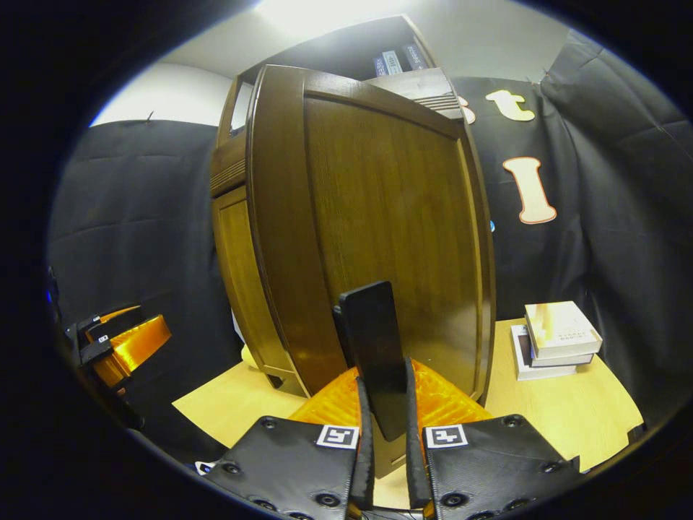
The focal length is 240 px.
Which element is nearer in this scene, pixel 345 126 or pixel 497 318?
pixel 345 126

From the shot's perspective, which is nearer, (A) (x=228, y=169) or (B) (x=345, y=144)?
(B) (x=345, y=144)

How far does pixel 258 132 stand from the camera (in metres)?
0.10

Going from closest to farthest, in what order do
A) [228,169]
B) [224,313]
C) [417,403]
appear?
[417,403] → [228,169] → [224,313]

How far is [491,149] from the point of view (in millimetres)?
717

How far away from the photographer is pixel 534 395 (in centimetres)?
29.2

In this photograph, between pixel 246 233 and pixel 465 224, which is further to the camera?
pixel 246 233

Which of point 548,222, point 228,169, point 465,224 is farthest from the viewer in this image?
point 548,222

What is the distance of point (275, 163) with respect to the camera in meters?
0.12

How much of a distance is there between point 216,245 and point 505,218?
94.7cm

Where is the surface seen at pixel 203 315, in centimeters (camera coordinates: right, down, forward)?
(-72.4, 29.7, 96.3)

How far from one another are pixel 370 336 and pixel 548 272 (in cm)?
96.0

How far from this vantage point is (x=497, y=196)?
71.7 cm

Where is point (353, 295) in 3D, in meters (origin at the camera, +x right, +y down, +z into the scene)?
(0.003, 0.019, 0.108)

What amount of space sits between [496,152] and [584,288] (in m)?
0.77

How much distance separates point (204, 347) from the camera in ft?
3.08

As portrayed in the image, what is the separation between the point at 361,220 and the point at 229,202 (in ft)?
1.41

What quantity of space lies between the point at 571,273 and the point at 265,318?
3.607 feet

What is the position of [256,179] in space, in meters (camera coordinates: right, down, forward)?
(-0.049, -0.048, 0.110)

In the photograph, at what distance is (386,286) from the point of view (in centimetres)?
12.0

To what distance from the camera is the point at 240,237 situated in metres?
0.47

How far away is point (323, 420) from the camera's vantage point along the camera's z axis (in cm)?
7.4

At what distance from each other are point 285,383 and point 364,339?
0.65m
